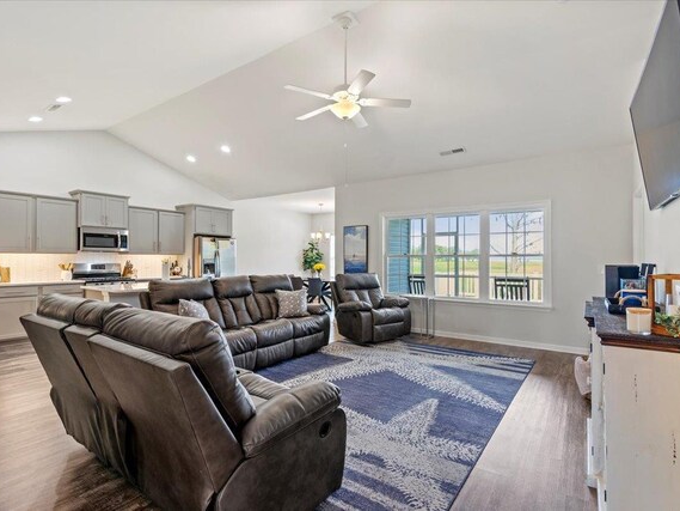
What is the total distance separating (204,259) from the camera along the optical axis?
8290 millimetres

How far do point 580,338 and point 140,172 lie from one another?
8.24m

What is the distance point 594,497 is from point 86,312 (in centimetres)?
291

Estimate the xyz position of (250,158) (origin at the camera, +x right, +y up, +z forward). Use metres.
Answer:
(-1.65, 1.79, 7.11)

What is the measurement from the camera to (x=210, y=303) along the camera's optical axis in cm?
465

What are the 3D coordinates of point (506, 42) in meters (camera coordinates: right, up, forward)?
(1.55, 1.98, 3.49)

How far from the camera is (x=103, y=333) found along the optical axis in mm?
1888

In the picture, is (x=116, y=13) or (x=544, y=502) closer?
(x=544, y=502)

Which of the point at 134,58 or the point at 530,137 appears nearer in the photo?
the point at 134,58

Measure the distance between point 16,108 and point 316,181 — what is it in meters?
4.39

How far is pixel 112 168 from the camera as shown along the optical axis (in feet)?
24.2

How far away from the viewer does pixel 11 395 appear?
11.9ft

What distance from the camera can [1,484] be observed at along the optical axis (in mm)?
2218

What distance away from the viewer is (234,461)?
1.53m

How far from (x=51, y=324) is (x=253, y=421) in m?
1.40

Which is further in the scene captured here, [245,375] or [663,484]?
[245,375]

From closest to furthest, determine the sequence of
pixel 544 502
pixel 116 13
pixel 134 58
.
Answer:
pixel 544 502 < pixel 116 13 < pixel 134 58

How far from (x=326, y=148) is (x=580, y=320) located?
14.7 feet

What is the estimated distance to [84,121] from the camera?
6.16 metres

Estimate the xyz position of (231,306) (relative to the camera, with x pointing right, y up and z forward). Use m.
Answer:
(-1.36, -0.64, 4.81)

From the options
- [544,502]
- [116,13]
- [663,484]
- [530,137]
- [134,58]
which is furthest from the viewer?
[530,137]

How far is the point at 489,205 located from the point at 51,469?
18.5 feet

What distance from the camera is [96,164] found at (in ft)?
23.4
